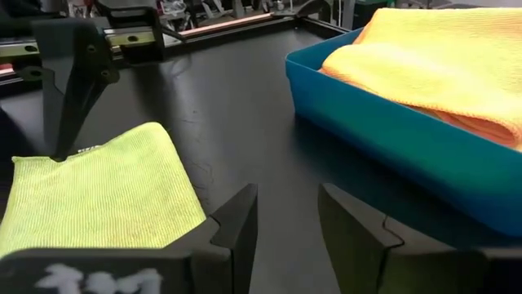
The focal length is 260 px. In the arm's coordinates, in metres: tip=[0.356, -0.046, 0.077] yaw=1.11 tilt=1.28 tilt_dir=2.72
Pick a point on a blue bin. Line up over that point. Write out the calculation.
Blue bin: pixel (465, 167)
Spot straight below the gripper: (297, 288)
Error right in the image: about 0.115 m
Error up in the image: about 0.052 m
Image right, in the arm's axes = (cos(yaw), sin(yaw)) = (cos(1.11), sin(1.11)) = (0.445, 0.896)
Image up, in the arm's axes = (-sin(yaw), cos(yaw)) = (-0.896, 0.445)
Move = error right * image right + error up * image up = 0.115 * (0.445, 0.896) + 0.052 * (-0.896, 0.445) = (0.005, 0.126) m
Goal = tip + move = (0.356, -0.046) + (0.005, 0.126) = (0.361, 0.080) m
Distance to move = sqrt(0.005^2 + 0.126^2) = 0.126 m
Already lined up (within 0.02 m)? 0.126 >= 0.02, so no
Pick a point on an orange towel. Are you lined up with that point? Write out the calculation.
Orange towel: pixel (432, 58)
Spot straight below the gripper: (297, 288)
Error right in the image: about 0.151 m
Error up in the image: about 0.178 m
Image right, in the arm's axes = (cos(yaw), sin(yaw)) = (cos(1.11), sin(1.11)) = (0.445, 0.896)
Image up, in the arm's axes = (-sin(yaw), cos(yaw)) = (-0.896, 0.445)
Move = error right * image right + error up * image up = 0.151 * (0.445, 0.896) + 0.178 * (-0.896, 0.445) = (-0.092, 0.215) m
Goal = tip + move = (0.356, -0.046) + (-0.092, 0.215) = (0.264, 0.169) m
Distance to move = sqrt((-0.092)^2 + 0.215^2) = 0.234 m
Lined up (within 0.02 m)? 0.234 >= 0.02, so no
